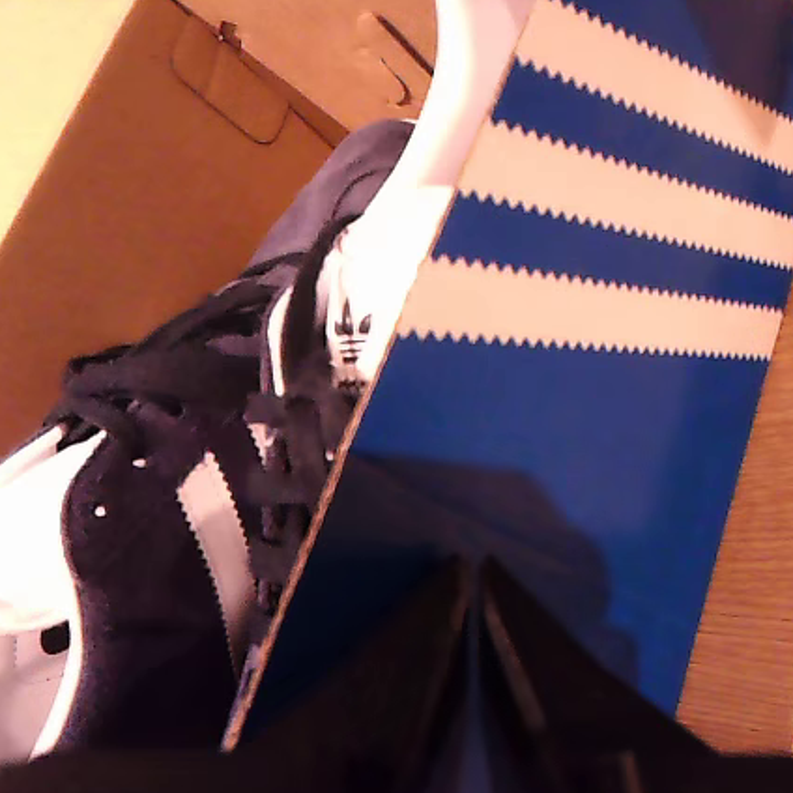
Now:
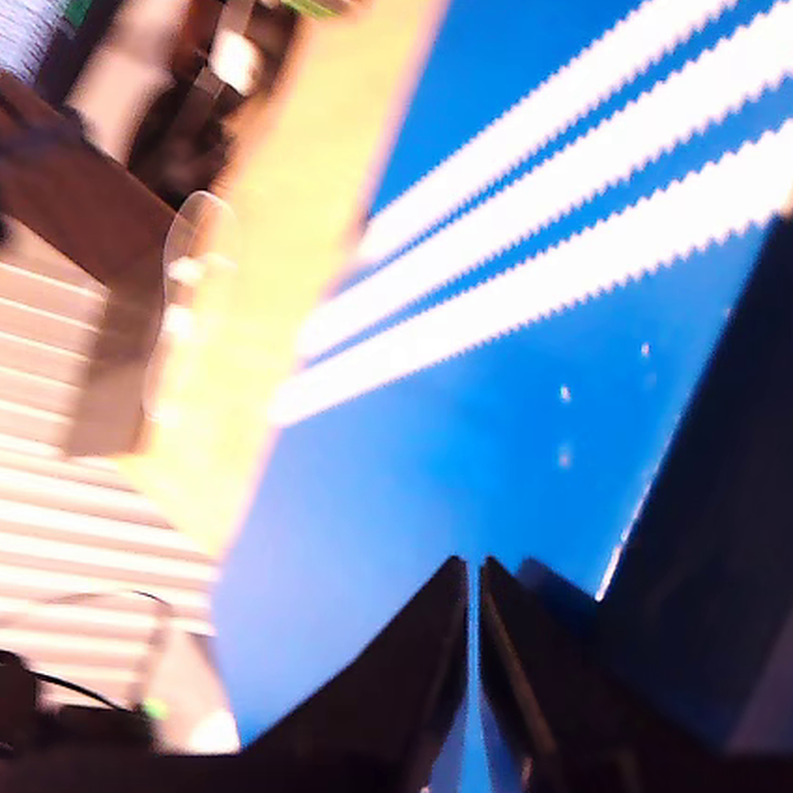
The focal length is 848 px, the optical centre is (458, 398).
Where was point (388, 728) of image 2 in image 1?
on the gripper
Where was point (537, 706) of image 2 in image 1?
on the gripper
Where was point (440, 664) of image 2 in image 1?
on the gripper
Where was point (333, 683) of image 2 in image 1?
on the gripper
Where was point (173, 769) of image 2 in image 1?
on the gripper
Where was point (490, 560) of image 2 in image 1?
on the gripper
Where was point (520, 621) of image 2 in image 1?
on the gripper
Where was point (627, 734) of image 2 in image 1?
on the gripper
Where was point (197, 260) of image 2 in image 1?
out of view
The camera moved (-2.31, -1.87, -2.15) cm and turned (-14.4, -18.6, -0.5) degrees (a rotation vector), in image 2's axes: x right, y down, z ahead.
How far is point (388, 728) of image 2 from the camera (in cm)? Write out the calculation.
In image 1: it moves with the camera, so can't triangulate
Depth by eye: about 8.2 cm
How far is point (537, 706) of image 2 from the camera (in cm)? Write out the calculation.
In image 1: it moves with the camera, so can't triangulate
Depth by eye: about 8.6 cm
